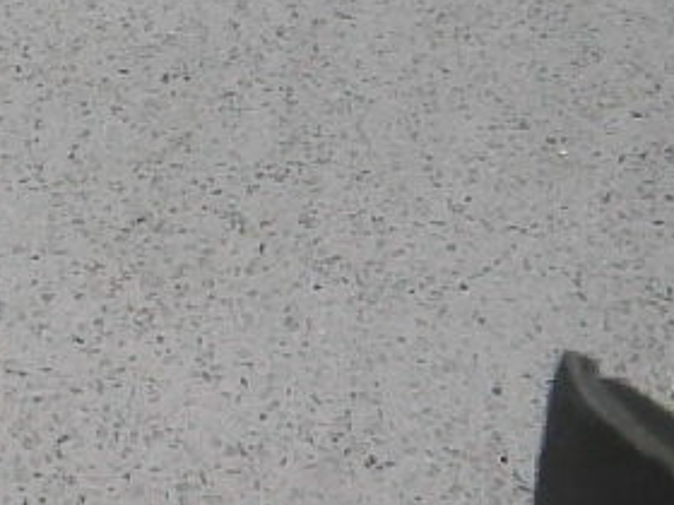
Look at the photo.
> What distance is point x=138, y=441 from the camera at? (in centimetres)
29.6 centimetres
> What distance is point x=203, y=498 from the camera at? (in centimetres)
29.0 centimetres
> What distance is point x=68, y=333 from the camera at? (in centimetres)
31.3 centimetres
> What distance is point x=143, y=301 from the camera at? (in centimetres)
32.2 centimetres
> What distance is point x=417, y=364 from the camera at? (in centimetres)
32.1 centimetres
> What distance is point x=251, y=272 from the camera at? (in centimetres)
33.2 centimetres
